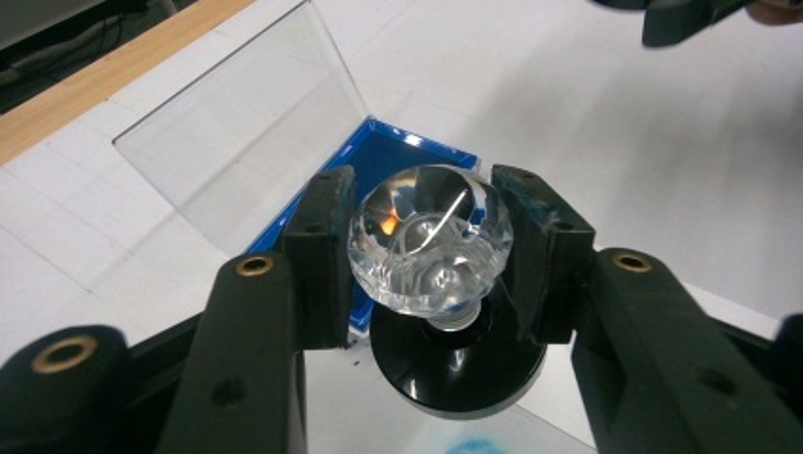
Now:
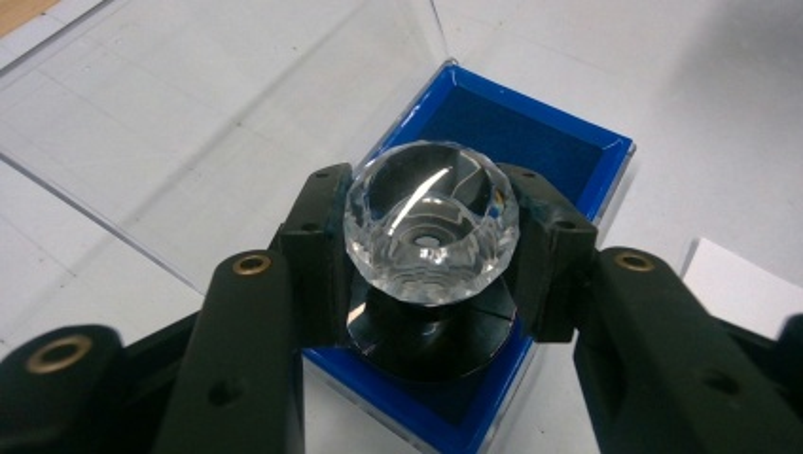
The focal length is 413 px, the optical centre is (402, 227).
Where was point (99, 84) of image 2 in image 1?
[145, 142]
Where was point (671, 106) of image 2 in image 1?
[514, 138]
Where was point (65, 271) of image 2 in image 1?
[127, 252]
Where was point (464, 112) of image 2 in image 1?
[378, 146]
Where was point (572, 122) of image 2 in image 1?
[442, 148]
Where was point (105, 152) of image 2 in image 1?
[150, 182]
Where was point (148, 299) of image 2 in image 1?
[180, 264]
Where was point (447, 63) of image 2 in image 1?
[368, 117]
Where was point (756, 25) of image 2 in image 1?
[573, 87]
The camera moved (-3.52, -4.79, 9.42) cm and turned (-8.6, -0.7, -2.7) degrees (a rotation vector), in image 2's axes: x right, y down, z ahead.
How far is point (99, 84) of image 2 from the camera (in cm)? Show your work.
Same point in image 1: (145, 142)
Lens distortion: small
Without the rotation = (145, 142) rotated by (8.6, 0.7, 2.7) degrees = (146, 63)
Shift in x = 146 - 99 = 47 px
Pixels from centre = 146 - 402 = -256 px
Depth = (focal length * move right - pixels from centre * move ahead) / shift = (413 * (-3.52) - (-256) * 9.42) / 47 = (-1453.76 - (-2411.52)) / 47 = 957.76 / 47 = 20.4 cm
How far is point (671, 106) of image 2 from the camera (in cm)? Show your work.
Same point in image 1: (514, 138)
Lens distortion: small
Without the rotation = (514, 138) rotated by (8.6, 0.7, 2.7) degrees = (530, 76)
Shift in x = 530 - 671 = -141 px
Pixels from centre = 530 - 402 = 128 px
Depth = (focal length * move right - pixels from centre * move ahead) / shift = (413 * (-3.52) - 128 * 9.42) / (-141) = (-1453.76 - 1205.76) / (-141) = -2659.52 / (-141) = 18.9 cm
